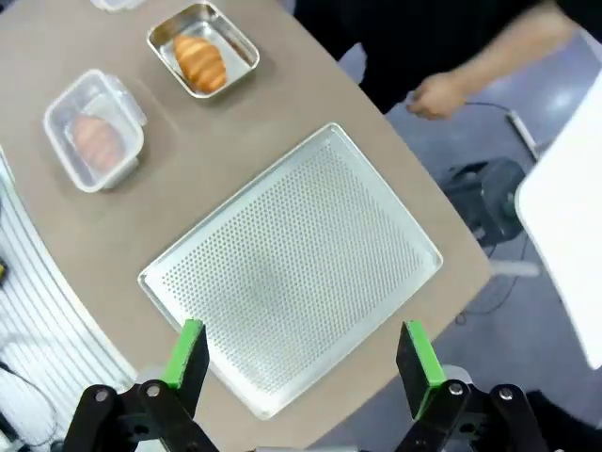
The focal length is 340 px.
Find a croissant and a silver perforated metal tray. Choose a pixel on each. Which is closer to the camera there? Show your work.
Croissant: pixel (199, 58), depth: about 47.3 cm
Silver perforated metal tray: pixel (292, 273), depth: about 52.4 cm
Compare the depths: 47.3 < 52.4
Closer to the camera: croissant
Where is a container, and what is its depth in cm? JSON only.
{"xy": [97, 94], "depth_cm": 48.1}
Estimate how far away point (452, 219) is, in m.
0.568
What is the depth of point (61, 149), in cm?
43.0
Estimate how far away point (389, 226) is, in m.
0.548
